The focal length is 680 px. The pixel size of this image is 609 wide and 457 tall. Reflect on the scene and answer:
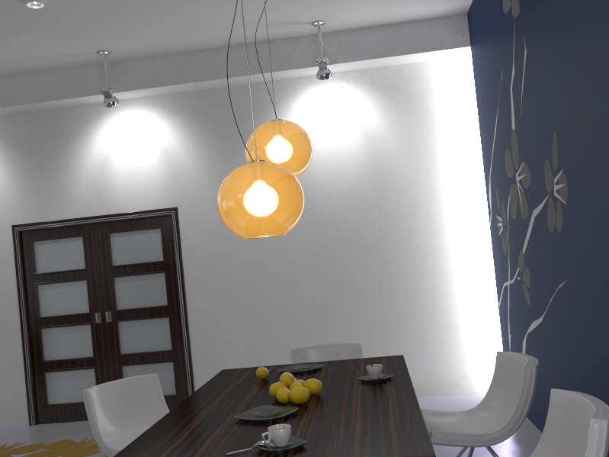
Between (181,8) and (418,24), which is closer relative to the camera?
(181,8)

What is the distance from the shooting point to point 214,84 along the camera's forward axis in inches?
260

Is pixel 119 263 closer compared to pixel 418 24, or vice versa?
pixel 418 24

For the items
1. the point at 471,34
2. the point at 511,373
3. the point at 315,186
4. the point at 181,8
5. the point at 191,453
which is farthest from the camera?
the point at 315,186

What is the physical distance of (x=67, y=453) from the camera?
5.56 meters

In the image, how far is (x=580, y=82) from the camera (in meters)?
3.34

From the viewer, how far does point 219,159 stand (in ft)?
22.1

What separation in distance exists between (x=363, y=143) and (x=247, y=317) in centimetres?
206

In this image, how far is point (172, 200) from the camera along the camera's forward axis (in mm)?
6768

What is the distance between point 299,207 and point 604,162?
1467mm

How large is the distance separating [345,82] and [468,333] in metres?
2.70

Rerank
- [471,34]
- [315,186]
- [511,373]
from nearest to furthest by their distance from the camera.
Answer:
[511,373]
[471,34]
[315,186]

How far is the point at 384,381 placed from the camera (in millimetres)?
3331

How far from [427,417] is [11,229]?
5.01 m

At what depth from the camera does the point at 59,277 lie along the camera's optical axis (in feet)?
22.6

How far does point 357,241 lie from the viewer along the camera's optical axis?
6577 millimetres

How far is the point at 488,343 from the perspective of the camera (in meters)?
6.42

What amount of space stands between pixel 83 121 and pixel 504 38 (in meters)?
4.20

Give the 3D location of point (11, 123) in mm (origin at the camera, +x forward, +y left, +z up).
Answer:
(6959, 3034, 1079)

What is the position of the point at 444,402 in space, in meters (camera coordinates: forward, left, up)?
(6.13, -1.27, -1.58)

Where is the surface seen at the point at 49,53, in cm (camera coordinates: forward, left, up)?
(614, 232, 159)

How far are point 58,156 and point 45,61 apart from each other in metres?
1.00

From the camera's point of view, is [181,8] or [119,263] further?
[119,263]
